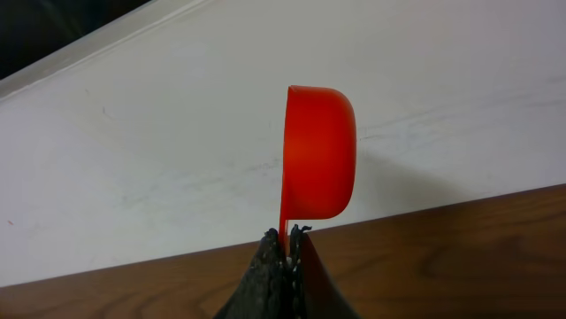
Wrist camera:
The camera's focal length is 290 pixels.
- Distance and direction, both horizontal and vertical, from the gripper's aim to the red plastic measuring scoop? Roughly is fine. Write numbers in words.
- Right one centimetre, then up four centimetres.
